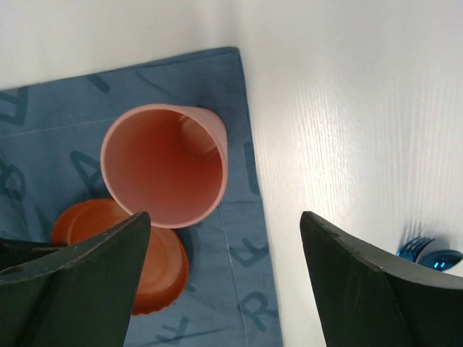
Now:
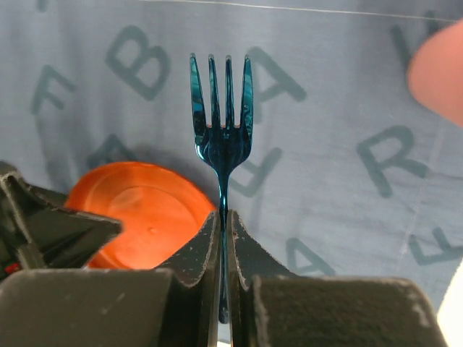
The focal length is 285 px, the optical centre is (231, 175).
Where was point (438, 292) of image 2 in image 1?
[269, 283]
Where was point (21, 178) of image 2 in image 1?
moved
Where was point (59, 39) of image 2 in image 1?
out of view
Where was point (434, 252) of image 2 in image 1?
[251, 256]
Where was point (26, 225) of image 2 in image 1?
out of view
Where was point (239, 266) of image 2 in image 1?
on the gripper
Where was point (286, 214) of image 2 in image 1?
hidden
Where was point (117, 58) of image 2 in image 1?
out of view
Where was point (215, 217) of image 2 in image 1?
on the gripper
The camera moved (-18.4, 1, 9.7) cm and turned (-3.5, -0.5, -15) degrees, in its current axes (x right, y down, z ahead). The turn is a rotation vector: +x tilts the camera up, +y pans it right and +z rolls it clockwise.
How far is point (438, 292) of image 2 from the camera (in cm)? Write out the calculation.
In image 1: (269, 283)
Lens distortion: small
Corrected for the turn = (269, 283) rotated by (3.5, 0.5, 15) degrees = (244, 270)
Shift in x = 244 − 438 = -194 px
Pixels from centre = 244 − 231 = 13 px
Depth = (focal length × move right − pixels from centre × move ahead) ÷ shift = (285 × (-18.4) − 13 × 9.7) ÷ (-194) = (-5244 − 126.1) ÷ (-194) = -5370.1 ÷ (-194) = 27.7 cm
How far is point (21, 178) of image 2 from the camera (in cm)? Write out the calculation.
In image 1: it moved, so can't triangulate
Depth by eye ≈ 18.2 cm
